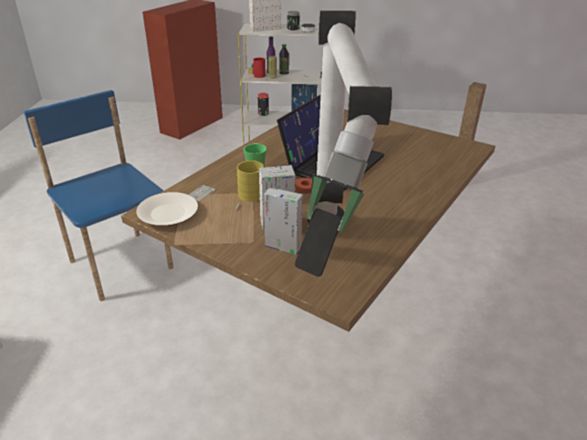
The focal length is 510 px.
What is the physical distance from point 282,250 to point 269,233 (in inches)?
2.39

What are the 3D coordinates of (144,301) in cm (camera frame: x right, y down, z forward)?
(-71.8, 39.4, 245.2)

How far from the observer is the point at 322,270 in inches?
44.77

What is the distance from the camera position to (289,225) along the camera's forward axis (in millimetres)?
1334

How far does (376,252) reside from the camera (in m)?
1.391

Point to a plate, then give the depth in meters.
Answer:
[167,209], 1.549 meters

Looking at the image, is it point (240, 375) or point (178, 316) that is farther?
point (178, 316)

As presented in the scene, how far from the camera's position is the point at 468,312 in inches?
95.68

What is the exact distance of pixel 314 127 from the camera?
183.0 centimetres

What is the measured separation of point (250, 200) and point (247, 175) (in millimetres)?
86

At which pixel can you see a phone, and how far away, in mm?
(318, 242), 1144 mm

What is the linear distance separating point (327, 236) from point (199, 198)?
606mm

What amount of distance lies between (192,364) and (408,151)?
1225mm

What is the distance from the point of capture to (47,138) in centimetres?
232.5

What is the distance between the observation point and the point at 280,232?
1.359 m

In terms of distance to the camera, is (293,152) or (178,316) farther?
(178,316)

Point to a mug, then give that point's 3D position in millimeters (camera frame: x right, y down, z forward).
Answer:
(249, 181), at (-134, -118, 1555)

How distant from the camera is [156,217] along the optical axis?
1.508 m

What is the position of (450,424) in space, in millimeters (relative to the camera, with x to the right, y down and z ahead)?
(581, 759, 1938)

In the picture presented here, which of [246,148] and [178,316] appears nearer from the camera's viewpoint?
[246,148]

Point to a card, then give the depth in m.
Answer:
(201, 192), 1.638 m
